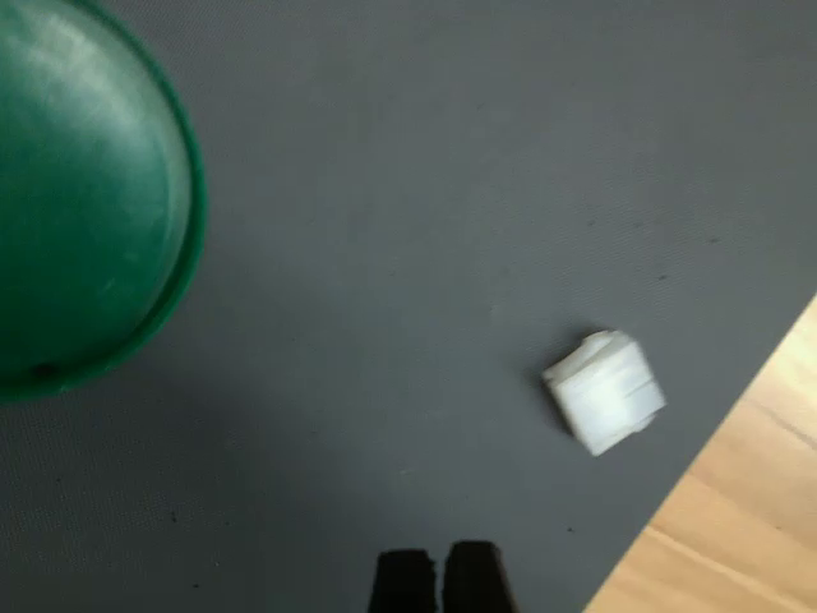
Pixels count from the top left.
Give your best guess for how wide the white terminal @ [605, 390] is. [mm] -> roughly 27 mm
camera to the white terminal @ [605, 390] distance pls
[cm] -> roughly 20.7 cm
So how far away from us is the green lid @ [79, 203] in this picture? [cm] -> roughly 16.7 cm
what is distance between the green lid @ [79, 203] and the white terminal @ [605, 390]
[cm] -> roughly 13.6 cm
